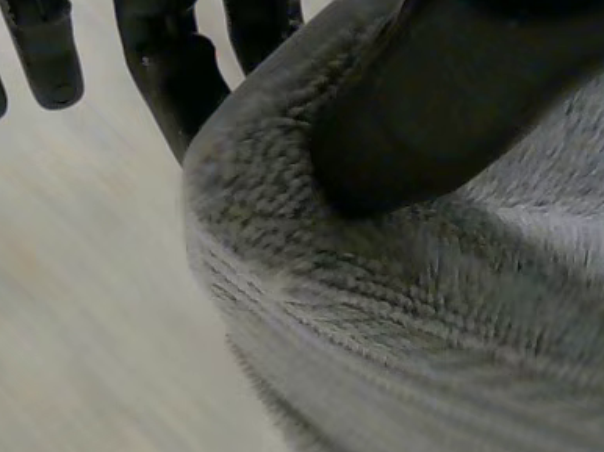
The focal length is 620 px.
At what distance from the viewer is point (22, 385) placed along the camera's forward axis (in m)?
0.481

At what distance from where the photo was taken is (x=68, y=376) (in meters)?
0.494

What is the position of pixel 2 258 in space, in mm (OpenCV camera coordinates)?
(-253, 27, 495)

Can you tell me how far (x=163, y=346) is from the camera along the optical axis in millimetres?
523

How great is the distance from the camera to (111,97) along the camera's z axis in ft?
1.798

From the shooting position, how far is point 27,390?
48.2 cm

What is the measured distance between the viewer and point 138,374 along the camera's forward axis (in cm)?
51.2

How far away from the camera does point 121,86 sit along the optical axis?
0.553m

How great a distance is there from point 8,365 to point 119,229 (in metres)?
0.148

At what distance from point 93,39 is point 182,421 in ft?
1.150

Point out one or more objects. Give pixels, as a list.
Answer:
- towel (518, 371)

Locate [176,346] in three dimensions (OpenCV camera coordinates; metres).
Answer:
(-0.111, 0.106, 0.526)

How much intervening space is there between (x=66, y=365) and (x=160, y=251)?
127 millimetres

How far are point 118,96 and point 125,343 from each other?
0.727 feet

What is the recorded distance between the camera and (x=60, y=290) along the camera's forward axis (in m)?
0.504
